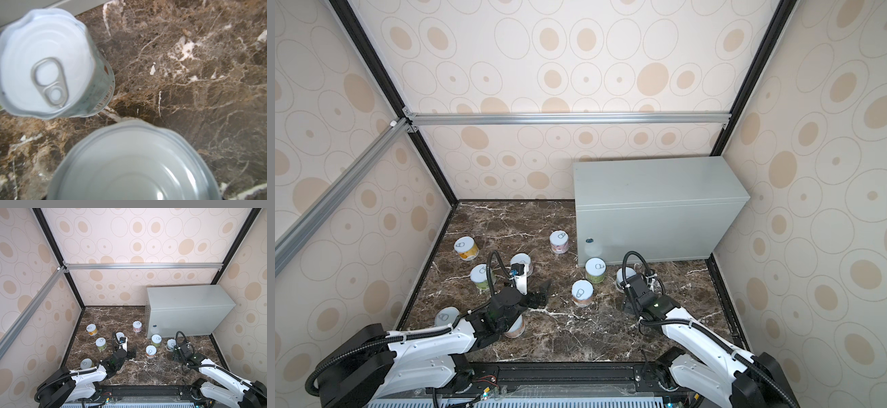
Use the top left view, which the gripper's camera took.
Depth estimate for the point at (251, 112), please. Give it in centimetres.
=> 12.4 cm
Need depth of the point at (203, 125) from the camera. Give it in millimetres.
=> 125 mm
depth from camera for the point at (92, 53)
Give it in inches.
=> 3.0 in
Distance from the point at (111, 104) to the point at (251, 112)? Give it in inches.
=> 6.2 in
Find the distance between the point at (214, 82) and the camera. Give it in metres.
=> 0.129 m
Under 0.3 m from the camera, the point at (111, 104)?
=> Yes
